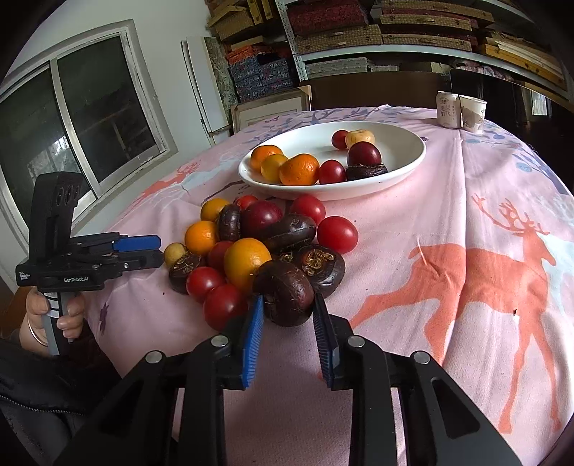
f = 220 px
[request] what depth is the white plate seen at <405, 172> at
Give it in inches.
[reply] 7.2 in.
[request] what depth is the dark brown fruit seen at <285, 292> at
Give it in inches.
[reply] 4.4 in.
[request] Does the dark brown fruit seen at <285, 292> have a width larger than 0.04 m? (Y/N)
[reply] N.
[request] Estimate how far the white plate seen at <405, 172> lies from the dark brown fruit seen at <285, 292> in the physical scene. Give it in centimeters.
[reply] 16.4 cm.
